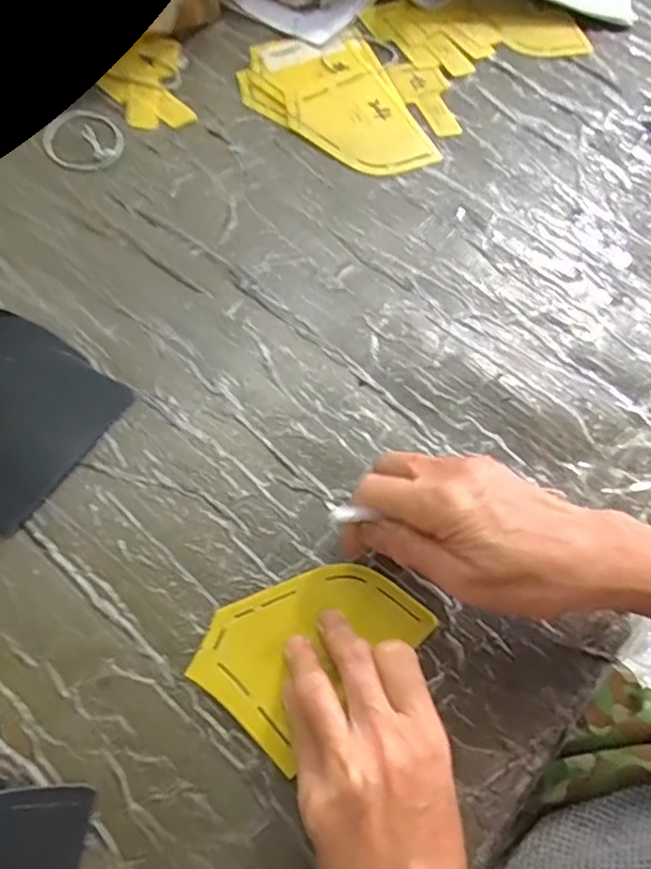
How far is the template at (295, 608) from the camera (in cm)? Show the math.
Edges: (381, 574), (238, 723)
Actual size ≈ 11.1 cm
Size in pixels = √((381 − 238)² + (723 − 574)²) = 207 px
Focal length ≈ 620 px
Distance = focal length × actual size ÷ size in pixels = 620 × 11.1 ÷ 207 = 33.2 cm
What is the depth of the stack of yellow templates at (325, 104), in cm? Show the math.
Edges: (253, 45), (442, 157)
Actual size ≈ 16.8 cm
Size in pixels = √((442 − 253)² + (157 − 45)²) = 220 px
Distance = focal length × actual size ÷ size in pixels = 620 × 16.8 ÷ 220 = 47.3 cm
